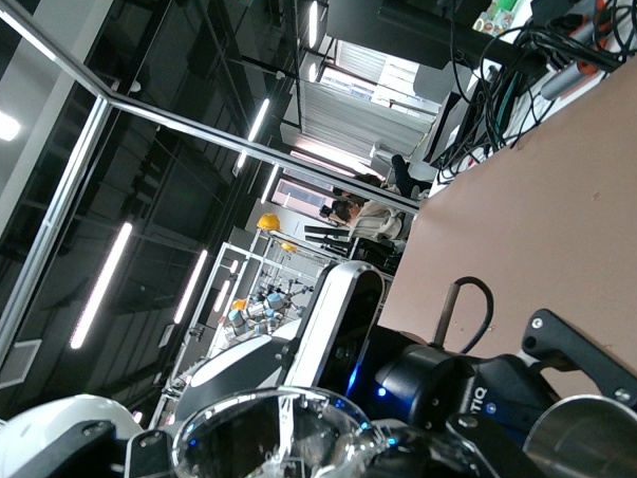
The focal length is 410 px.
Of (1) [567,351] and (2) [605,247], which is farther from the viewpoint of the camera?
(2) [605,247]

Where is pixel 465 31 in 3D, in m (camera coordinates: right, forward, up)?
(0.278, 0.775, 0.393)

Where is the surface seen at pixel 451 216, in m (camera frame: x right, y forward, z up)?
(0.316, 0.973, 0.054)

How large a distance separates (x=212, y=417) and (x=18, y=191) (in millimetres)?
2878

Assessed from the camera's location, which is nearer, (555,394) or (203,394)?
(555,394)

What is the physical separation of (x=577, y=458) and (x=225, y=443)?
10.4 centimetres

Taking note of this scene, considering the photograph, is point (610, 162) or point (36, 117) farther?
point (36, 117)

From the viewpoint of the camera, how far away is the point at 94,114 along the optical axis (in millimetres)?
1352

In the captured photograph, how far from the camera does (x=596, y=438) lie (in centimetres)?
11.9

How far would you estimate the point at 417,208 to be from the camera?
4.526ft

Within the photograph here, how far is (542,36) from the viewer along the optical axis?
1.869ft

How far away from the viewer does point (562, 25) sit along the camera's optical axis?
61.3 centimetres

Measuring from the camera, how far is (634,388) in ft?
0.479

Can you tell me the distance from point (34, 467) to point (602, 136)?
1.899ft

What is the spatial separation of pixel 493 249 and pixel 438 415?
0.509 metres

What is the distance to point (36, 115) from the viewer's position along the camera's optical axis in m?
2.363

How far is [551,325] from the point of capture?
0.186 meters
